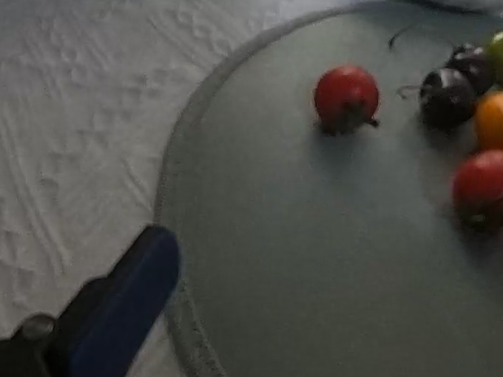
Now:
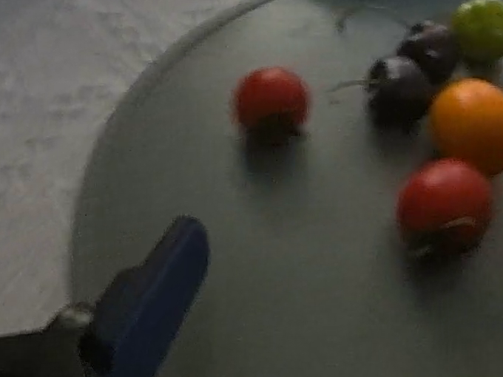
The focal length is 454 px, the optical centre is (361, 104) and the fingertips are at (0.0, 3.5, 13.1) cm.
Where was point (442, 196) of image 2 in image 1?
[493, 175]
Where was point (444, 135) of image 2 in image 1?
[487, 134]
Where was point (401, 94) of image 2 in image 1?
[451, 99]
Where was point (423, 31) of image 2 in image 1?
[465, 52]
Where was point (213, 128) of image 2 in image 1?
[289, 114]
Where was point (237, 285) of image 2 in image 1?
[316, 242]
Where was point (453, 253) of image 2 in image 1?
[498, 225]
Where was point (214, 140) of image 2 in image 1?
[291, 122]
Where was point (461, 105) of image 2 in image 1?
[501, 111]
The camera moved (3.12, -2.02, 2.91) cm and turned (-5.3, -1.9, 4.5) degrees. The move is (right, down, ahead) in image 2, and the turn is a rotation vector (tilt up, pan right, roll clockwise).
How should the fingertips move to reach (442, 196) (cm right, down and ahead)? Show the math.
In image 1: (493, 175)
Lens distortion: small
Corrected for the turn = (493, 175) rotated by (5.3, 1.9, -4.5) degrees = (512, 122)
Disparity in y = 122 - 196 = -74 px
Pixels from centre = 122 - 104 = 18 px
Depth = (focal length * move down - pixels from centre * move ahead) / disparity = (454 * (-2.02) - 18 * 2.91) / (-74) = (-917.08 - 52.38) / (-74) = -969.46 / (-74) = 13.1 cm
Right of the camera = (x - centre x) * depth / focal length = (442 - 361) * 13.1 / 454 = 2.3 cm
Down from the camera = (y - centre y) * depth / focal length = (196 - 104) * 13.1 / 454 = 2.7 cm
Offset = (right, down, depth) - fingertips = (2.3, 2.7, 13.1) - (0.0, 3.5, 13.1) = (2.3, -0.8, 0.0) cm
Would the fingertips close on that exact spot? maybe
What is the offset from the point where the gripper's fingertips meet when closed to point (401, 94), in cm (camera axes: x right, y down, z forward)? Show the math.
In image 1: (451, 99)
Lens distortion: small
Corrected for the turn = (451, 99) rotated by (5.3, 1.9, -4.5) degrees = (465, 49)
Disparity in x = 465 - 401 = 64 px
Pixels from centre = 465 - 361 = 104 px
Depth = (focal length * move right - pixels from centre * move ahead) / disparity = (454 * 3.12 - 104 * 2.91) / 64 = (1416.48 - 302.64) / 64 = 1113.84 / 64 = 17.4 cm
Right of the camera = (x - centre x) * depth / focal length = (401 - 361) * 17.4 / 454 = 1.5 cm
Down from the camera = (y - centre y) * depth / focal length = (94 - 104) * 17.4 / 454 = -0.4 cm
Offset = (right, down, depth) - fingertips = (1.5, -0.4, 17.4) - (0.0, 3.5, 13.1) = (1.5, -3.9, 4.3) cm
Would the fingertips close on that exact spot? no
